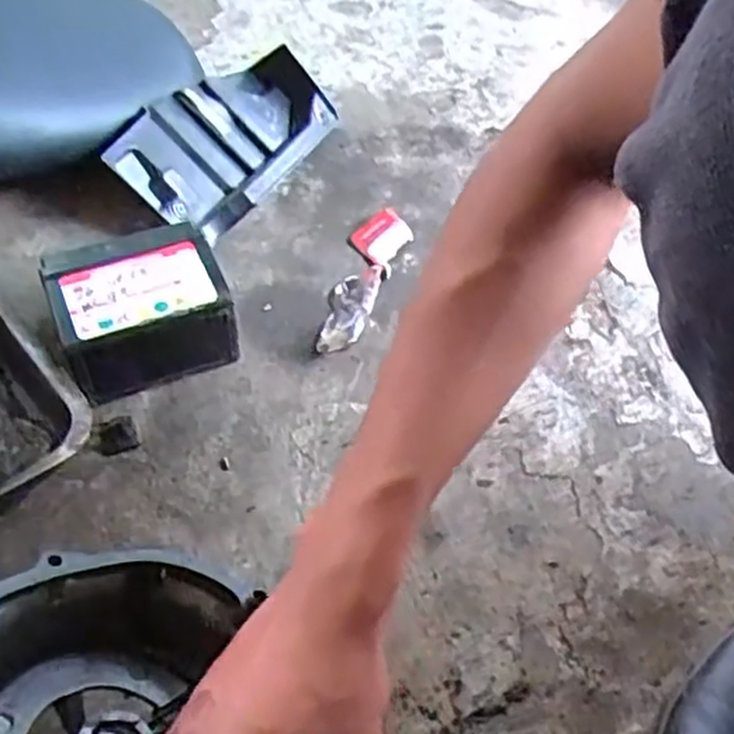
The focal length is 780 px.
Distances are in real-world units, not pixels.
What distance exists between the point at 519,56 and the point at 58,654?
70.2 centimetres

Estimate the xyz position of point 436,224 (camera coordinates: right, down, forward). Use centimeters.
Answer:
(5.9, -12.1, 66.3)

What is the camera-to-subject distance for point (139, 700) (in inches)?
15.11

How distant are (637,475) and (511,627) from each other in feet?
0.456

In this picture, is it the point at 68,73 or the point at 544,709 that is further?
the point at 68,73

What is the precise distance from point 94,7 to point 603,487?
663mm

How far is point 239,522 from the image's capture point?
488 millimetres

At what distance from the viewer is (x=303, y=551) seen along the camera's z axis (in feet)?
1.103

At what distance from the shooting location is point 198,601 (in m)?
0.402

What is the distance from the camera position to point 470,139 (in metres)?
0.725

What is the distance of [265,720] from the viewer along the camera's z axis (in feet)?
0.993

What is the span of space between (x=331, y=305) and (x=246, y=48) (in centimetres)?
34.8

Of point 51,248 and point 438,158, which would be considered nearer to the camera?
point 51,248

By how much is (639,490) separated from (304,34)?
1.952 feet

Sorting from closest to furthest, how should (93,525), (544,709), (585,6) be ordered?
1. (544,709)
2. (93,525)
3. (585,6)

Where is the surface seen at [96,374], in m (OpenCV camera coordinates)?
(-0.176, 0.005, 0.509)

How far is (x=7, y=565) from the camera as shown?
0.466m

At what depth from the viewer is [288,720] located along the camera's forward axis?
0.984 feet

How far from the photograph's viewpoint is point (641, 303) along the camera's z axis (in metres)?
0.610

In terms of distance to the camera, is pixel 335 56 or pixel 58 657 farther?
pixel 335 56

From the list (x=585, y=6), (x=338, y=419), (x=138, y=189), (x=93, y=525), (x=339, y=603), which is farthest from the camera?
(x=585, y=6)

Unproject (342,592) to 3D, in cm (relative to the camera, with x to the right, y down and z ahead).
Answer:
(-1.0, 9.2, 32.0)

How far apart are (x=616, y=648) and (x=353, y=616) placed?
8.18 inches
